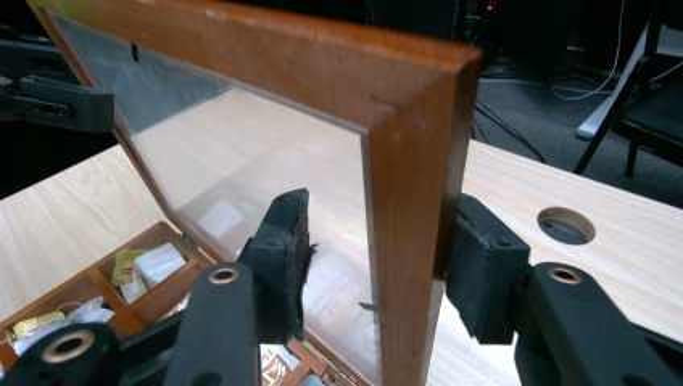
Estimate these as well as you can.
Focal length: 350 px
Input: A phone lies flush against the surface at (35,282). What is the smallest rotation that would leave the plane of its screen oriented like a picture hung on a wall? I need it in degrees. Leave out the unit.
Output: 90
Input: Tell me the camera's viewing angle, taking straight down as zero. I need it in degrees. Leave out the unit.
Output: 48
